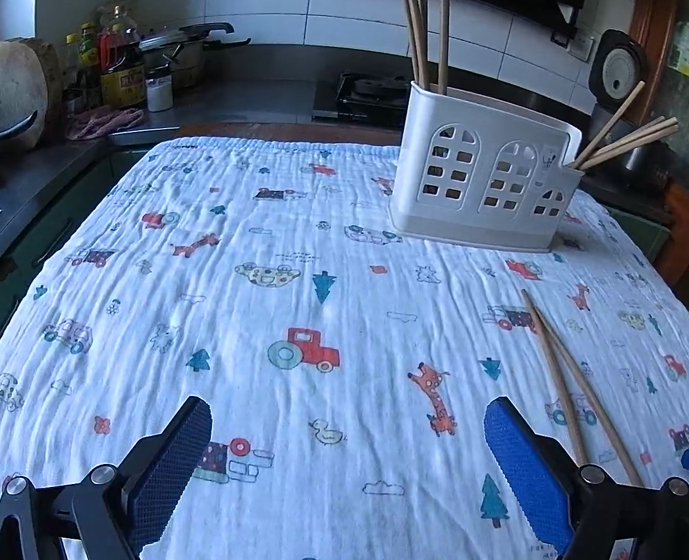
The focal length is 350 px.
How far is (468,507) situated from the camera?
153mm

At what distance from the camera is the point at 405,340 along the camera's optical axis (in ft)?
0.785

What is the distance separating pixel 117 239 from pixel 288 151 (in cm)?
26.9

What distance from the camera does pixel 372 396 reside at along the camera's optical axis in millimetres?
202

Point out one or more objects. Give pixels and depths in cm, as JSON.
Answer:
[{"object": "white slotted utensil holder", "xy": [485, 185], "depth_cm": 30.0}, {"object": "printed cloth", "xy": [288, 288], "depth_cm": 26.4}]

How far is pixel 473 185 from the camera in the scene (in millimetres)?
301

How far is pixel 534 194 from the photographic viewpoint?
30.5 cm

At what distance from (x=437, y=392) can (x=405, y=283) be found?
0.100 m

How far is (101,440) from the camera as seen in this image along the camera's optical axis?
0.499ft

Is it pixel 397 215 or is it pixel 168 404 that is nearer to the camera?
pixel 168 404

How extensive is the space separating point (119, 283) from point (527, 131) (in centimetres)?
36.7

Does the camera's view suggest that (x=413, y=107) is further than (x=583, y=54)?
No

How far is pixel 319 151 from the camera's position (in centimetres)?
47.9

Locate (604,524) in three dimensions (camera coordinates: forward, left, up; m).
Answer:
(0.043, -0.053, -0.048)

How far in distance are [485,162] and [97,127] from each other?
722 millimetres

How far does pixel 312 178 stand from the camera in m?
0.413

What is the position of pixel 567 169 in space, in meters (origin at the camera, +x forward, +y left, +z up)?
(0.286, -0.218, 0.113)

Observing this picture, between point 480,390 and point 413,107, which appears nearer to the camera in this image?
point 480,390
